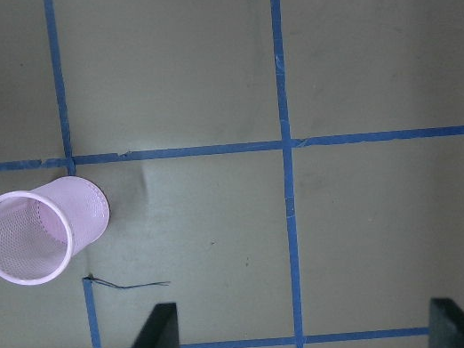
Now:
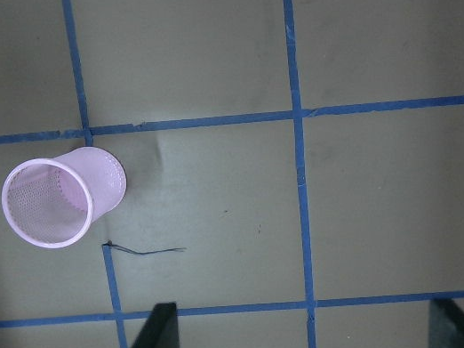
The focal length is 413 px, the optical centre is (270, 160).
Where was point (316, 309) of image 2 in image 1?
[305, 345]
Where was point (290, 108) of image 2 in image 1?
[279, 138]
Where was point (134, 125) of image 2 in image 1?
[119, 155]
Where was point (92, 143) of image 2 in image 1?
[75, 173]
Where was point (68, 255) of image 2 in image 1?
[46, 290]
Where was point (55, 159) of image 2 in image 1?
[34, 191]
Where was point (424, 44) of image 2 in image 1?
[413, 76]
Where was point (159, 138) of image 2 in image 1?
[145, 167]
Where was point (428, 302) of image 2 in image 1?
[420, 337]
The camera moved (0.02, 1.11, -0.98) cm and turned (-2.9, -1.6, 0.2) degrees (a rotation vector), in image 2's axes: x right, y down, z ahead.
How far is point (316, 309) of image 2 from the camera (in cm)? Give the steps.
In image 1: (305, 345)
Lens distortion: small
Corrected for the turn = (305, 345) rotated by (2.9, 1.6, -0.2) degrees = (316, 321)
Parallax in y = 321 - 309 = 12 px
Pixels from centre = 321 - 160 = 161 px
Depth = (focal length · move down - pixels from centre · move ahead) / parallax = (413 · 1.11 - 161 · (-0.98)) / 12 = (458.43 - (-157.78)) / 12 = 616.21 / 12 = 51.4 cm
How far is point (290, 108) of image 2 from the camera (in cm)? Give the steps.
In image 1: (279, 138)
Lens distortion: small
Corrected for the turn = (279, 138) rotated by (2.9, 1.6, -0.2) degrees = (290, 117)
Parallax in y = 117 - 108 = 9 px, too small to triangulate
Depth ≈ 47.4 cm
